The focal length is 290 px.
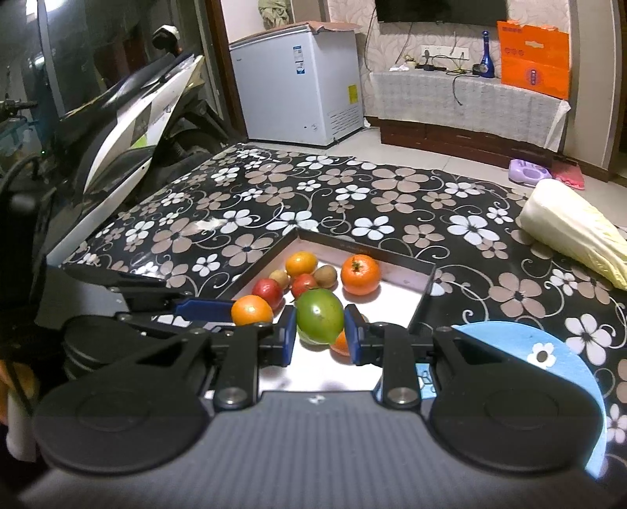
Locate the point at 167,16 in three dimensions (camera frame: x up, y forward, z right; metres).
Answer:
(1.731, 1.509, -1.164)

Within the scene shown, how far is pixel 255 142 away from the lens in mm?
2277

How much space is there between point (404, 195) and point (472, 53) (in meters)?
1.781

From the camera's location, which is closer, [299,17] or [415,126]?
[415,126]

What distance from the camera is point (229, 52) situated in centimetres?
187.7

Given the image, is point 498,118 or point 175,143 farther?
point 498,118

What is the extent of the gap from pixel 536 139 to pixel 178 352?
71.02 inches

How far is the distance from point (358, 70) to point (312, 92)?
54.2 cm

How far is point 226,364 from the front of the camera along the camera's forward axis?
7.0cm

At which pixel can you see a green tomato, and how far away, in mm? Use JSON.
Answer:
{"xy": [319, 316], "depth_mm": 142}

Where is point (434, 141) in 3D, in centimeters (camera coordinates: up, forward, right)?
(62.8, 166.2, 72.9)

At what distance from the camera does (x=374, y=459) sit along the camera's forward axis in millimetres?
40

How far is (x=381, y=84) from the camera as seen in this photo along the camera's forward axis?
5.337 ft

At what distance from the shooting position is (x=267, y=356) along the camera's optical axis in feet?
0.301

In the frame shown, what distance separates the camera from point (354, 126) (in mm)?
2131

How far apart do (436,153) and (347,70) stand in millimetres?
885

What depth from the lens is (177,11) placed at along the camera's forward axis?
1.552 meters

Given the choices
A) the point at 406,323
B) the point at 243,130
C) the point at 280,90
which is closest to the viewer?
the point at 406,323
